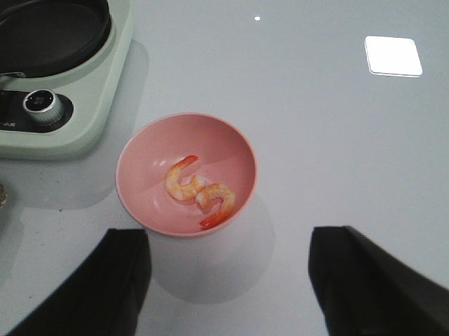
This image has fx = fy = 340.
How wide is the pink bowl at [172, 138] from the gripper's point of view?
133 mm

Let me know the depth of the orange-pink shrimp at [217, 190].
369 mm

Could you estimate how far the pink bowl at [172, 138] is from the camera?
373 mm

How distant is the orange-pink shrimp at [217, 190] from the pink bowl at [172, 138]?
75 mm

